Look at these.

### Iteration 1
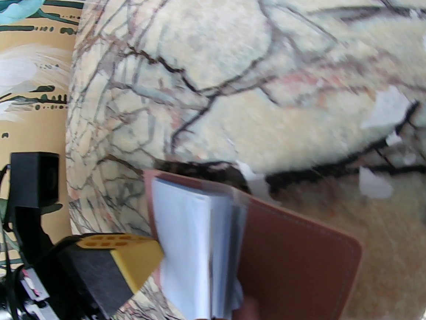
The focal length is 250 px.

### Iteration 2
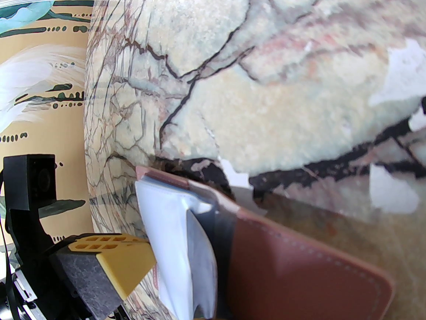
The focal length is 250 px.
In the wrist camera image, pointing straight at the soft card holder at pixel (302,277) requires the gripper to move up.

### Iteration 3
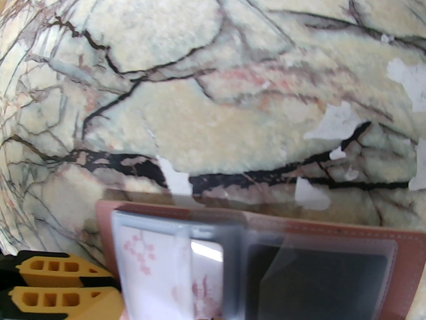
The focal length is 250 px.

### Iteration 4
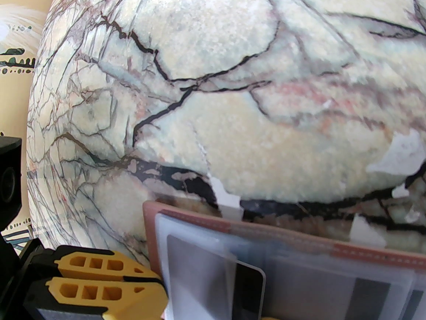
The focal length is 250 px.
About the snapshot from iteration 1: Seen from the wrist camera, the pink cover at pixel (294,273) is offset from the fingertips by 3 cm to the right.
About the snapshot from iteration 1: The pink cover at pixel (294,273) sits 10 cm from the camera.
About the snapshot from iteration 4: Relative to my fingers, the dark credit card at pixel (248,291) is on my right.
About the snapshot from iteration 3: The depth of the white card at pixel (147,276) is 11 cm.
